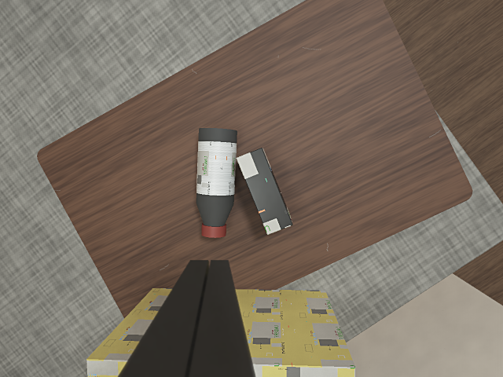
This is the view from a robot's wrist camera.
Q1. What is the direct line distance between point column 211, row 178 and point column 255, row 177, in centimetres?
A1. ~5.2 centimetres.

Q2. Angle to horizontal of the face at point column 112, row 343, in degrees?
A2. ~90 deg.

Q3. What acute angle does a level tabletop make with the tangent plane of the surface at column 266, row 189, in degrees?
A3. ~0 deg.

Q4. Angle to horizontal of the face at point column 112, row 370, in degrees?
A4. ~0 deg.

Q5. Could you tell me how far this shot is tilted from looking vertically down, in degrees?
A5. ~6 deg.

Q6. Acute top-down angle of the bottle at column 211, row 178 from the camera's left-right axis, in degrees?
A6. ~87 deg.

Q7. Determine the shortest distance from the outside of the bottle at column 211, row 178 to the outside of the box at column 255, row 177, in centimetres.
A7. ~0.4 centimetres.

